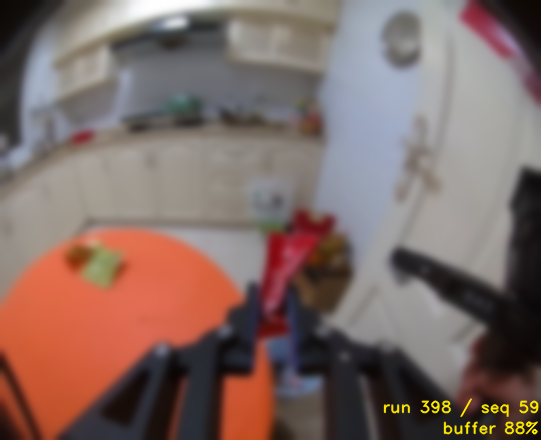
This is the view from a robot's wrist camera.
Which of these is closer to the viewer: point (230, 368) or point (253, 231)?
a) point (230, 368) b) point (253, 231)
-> a)
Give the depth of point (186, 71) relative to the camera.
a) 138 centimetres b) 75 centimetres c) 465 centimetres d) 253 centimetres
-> a)
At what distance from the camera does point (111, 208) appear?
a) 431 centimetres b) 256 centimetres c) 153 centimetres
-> c)
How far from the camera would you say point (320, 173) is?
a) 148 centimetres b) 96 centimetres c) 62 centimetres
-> a)
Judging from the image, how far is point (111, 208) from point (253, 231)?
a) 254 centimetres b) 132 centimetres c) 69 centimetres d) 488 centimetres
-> b)
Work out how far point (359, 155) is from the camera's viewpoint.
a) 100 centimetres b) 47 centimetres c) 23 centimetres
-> a)
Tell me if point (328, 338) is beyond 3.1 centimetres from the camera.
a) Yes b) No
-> a)
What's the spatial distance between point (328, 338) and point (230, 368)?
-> 4 centimetres.
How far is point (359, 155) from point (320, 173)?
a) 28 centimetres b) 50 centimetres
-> b)
